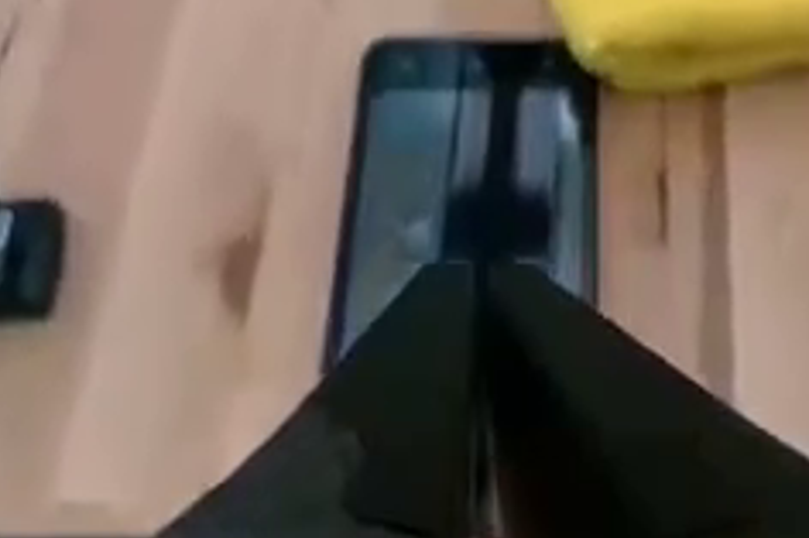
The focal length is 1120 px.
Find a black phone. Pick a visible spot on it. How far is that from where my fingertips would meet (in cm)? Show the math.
Where the fingertips would meet: pixel (496, 318), depth: about 11.0 cm
Black phone: pixel (471, 176), depth: about 32.6 cm
Forward = object depth - fingertip depth = 32.6 - 11.0 = 21.6 cm
Right of the fingertips: about 1.3 cm
Down from the fingertips: about -0.4 cm
Straight-line distance = sqrt(forward^2 + right^2 + down^2) = sqrt(21.6^2 + 1.3^2 + (-0.4)^2) = 21.6 cm
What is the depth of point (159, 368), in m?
0.308
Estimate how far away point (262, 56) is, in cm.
36.4
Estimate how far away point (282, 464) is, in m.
0.066
